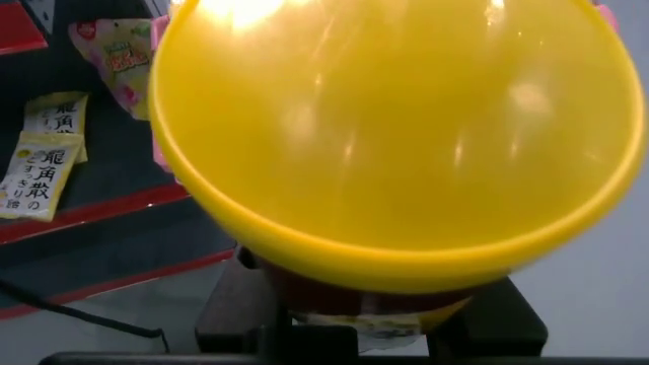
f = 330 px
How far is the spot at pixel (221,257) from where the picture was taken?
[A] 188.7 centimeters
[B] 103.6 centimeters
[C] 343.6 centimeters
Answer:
B
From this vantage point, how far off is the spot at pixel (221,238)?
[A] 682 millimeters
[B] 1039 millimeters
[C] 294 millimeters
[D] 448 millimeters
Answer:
B
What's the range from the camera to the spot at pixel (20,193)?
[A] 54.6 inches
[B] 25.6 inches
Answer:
B
